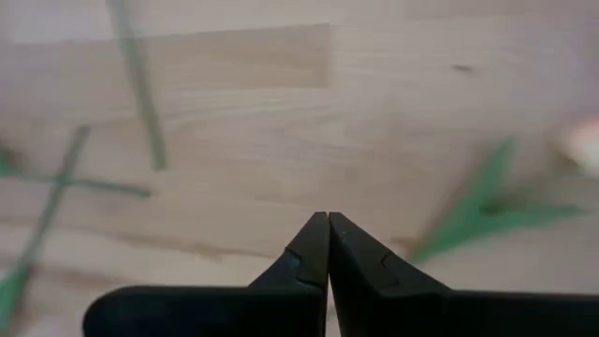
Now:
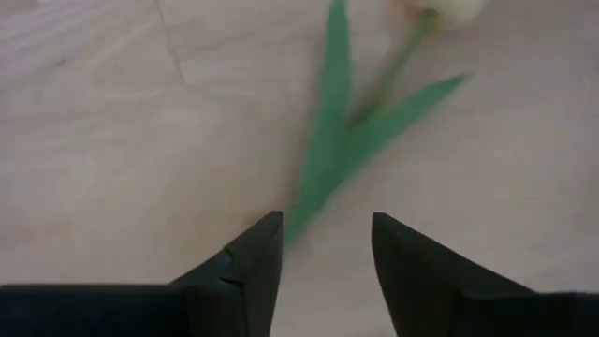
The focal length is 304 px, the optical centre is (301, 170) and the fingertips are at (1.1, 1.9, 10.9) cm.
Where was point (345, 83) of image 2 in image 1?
[494, 185]
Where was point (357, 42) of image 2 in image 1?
[517, 163]
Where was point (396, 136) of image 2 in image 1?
[516, 227]
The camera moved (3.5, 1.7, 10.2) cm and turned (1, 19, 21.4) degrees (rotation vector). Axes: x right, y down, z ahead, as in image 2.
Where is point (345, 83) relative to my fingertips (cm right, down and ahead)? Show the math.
Match in image 1: (494, 185)
Lens distortion: small
Without the rotation = (494, 185) rotated by (-1, -19, -21.4) degrees = (370, 143)
Disparity in y = 143 - 83 = 60 px
Pixels from centre = 143 - 170 = -27 px
Depth = (focal length * move down - pixels from centre * move ahead) / disparity = (304 * 1.7 - (-27) * 10.2) / 60 = (516.8 - (-275.4)) / 60 = 792.2 / 60 = 13.2 cm
Right of the camera = (x - centre x) * depth / focal length = (345 - 301) * 13.2 / 304 = 1.9 cm
Down from the camera = (y - centre y) * depth / focal length = (83 - 170) * 13.2 / 304 = -3.8 cm
From the fingertips = (right, down, depth) - fingertips = (1.9, -3.8, 13.2) - (1.1, 1.9, 10.9) = (0.8, -5.7, 2.3) cm
Would closing now pinch that exact spot? no
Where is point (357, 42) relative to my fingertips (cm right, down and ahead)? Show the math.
Match in image 1: (517, 163)
Lens distortion: small
Without the rotation = (517, 163) rotated by (-1, -19, -21.4) degrees = (379, 119)
Disparity in y = 119 - 42 = 77 px
Pixels from centre = 119 - 170 = -51 px
Depth = (focal length * move down - pixels from centre * move ahead) / disparity = (304 * 1.7 - (-51) * 10.2) / 77 = (516.8 - (-520.2)) / 77 = 1037 / 77 = 13.5 cm
Right of the camera = (x - centre x) * depth / focal length = (357 - 301) * 13.5 / 304 = 2.5 cm
Down from the camera = (y - centre y) * depth / focal length = (42 - 170) * 13.5 / 304 = -5.7 cm
From the fingertips = (right, down, depth) - fingertips = (2.5, -5.7, 13.5) - (1.1, 1.9, 10.9) = (1.4, -7.6, 2.6) cm
Would closing now pinch that exact spot? no
